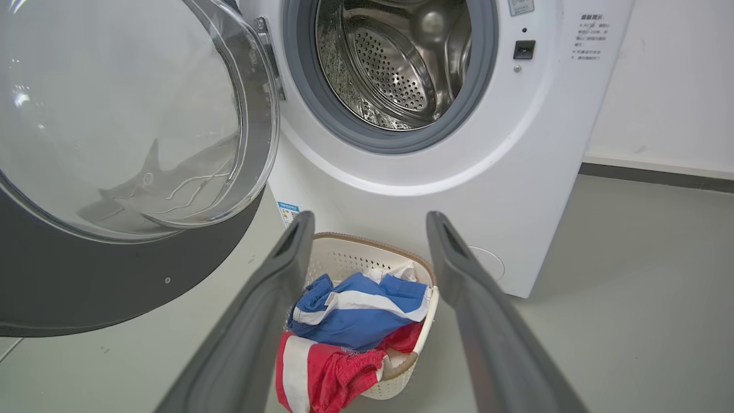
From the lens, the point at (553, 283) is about 625 mm away.
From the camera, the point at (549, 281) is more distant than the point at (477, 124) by 204 mm.
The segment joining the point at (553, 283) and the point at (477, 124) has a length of 438 mm.
